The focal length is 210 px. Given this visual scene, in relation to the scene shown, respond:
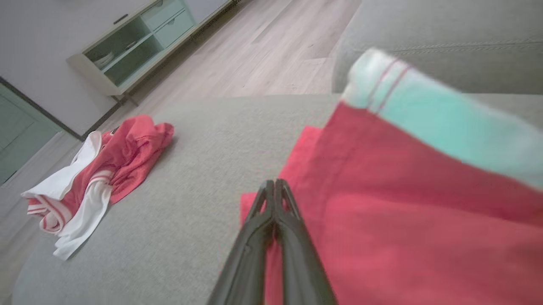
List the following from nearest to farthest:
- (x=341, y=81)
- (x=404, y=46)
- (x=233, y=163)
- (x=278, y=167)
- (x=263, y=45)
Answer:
(x=278, y=167) → (x=233, y=163) → (x=404, y=46) → (x=341, y=81) → (x=263, y=45)

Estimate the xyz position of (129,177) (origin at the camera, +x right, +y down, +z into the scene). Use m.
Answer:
(-0.212, 0.013, 0.307)

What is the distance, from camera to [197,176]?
0.252 metres

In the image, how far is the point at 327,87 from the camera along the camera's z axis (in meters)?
0.896

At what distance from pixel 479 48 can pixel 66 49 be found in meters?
2.335

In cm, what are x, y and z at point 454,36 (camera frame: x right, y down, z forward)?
(26.8, -19.5, 29.2)

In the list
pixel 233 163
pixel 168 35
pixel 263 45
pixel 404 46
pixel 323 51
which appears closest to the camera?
pixel 233 163

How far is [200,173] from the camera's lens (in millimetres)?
254

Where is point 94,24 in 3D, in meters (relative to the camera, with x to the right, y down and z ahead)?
(-1.424, -1.165, 1.597)

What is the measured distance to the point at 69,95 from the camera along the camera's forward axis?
1.576 m

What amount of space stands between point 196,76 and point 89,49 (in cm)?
75.3

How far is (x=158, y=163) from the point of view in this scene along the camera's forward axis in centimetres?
31.2

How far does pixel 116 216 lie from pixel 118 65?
1902 millimetres

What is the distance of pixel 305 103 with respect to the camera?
282mm

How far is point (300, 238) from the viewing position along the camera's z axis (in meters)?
0.069

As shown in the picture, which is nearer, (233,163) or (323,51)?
(233,163)

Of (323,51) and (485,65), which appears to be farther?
(323,51)

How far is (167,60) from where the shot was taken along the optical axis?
2161 millimetres

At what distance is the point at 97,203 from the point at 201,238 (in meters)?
0.212

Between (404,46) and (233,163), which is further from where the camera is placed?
(404,46)

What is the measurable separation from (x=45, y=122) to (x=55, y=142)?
199 millimetres

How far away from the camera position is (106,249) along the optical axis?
24.3 centimetres

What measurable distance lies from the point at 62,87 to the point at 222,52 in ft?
4.133
